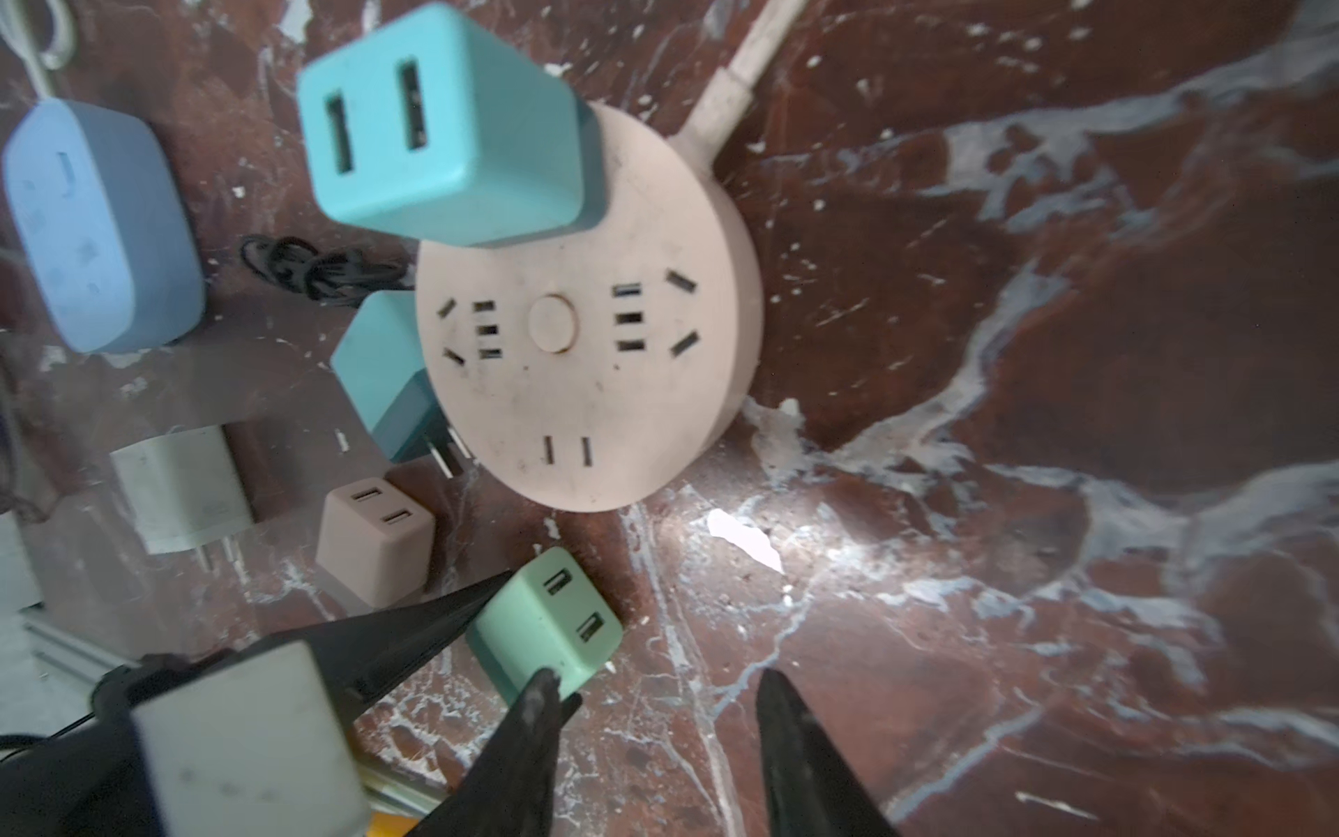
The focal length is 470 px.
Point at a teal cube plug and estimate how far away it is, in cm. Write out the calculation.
Position in the image: (546, 623)
Edge pixels: (487, 674), (598, 593)
Size in the image = sqrt((598 - 487)^2 + (674 - 593)^2) = 137 px
True size ≈ 4.9 cm
Distance from the camera = focal length * true size / size in the image = 470 * 4.9 / 137 = 16.8 cm
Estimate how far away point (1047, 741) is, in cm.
12.7
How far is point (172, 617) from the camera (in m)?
0.345
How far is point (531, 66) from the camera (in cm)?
8.6
